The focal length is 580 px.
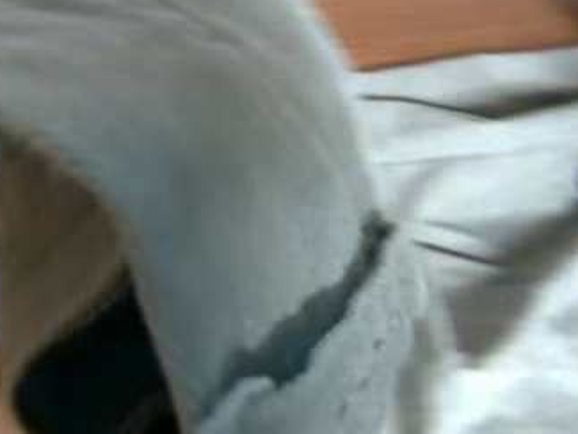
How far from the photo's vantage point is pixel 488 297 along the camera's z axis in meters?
0.310

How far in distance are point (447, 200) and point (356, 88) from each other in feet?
0.255

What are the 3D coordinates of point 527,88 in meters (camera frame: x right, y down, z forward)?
(0.145, -0.080, 0.365)

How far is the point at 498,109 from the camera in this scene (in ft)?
1.157

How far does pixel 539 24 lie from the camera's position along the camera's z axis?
0.382 m

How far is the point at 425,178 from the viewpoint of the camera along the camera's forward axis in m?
0.316

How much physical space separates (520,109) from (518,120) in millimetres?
14

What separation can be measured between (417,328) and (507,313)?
0.053 m

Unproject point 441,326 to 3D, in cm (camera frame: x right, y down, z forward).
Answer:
(7.3, 5.3, 29.1)

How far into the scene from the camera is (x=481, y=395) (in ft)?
0.943

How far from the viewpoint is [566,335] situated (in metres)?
0.316

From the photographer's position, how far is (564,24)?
390mm

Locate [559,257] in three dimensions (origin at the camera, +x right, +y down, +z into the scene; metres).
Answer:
(0.146, 0.021, 0.331)

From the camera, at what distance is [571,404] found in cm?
30.7

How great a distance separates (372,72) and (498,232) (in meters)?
0.112

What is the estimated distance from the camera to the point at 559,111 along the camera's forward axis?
1.183 feet
